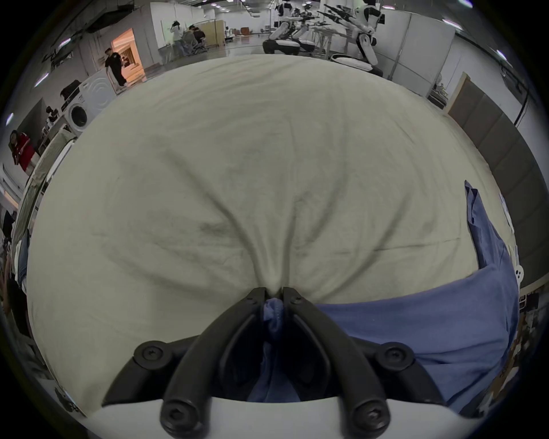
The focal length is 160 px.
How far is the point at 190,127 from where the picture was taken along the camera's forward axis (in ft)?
0.528

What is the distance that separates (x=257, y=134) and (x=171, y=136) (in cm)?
10.9

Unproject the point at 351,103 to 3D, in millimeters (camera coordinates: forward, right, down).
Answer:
(207, 130, -198)

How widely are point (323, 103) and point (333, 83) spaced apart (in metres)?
0.147

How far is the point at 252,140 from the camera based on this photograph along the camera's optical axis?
0.151 metres

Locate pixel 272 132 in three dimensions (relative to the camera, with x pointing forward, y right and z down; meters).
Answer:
(0.155, -0.002, -0.092)

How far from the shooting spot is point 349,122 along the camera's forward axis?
0.175 metres

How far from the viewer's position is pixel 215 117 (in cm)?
16.9

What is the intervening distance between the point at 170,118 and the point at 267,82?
0.182 m

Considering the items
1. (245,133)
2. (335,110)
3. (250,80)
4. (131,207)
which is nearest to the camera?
(131,207)

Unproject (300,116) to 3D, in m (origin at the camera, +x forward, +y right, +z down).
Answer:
(0.171, 0.031, -0.127)

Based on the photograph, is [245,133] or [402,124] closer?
[245,133]

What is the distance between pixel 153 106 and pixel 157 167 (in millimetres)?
223

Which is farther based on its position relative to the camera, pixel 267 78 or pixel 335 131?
pixel 267 78

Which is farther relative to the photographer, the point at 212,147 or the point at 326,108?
the point at 326,108

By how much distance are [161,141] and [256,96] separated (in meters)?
0.149

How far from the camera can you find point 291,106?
0.183 m

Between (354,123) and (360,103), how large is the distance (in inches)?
3.91

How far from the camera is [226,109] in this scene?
17.7cm

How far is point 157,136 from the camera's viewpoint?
15.7 cm

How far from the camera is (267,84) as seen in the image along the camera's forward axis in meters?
0.223

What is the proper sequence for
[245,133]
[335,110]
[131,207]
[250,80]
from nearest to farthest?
[131,207] → [245,133] → [335,110] → [250,80]

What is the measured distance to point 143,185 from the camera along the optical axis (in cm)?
12.3
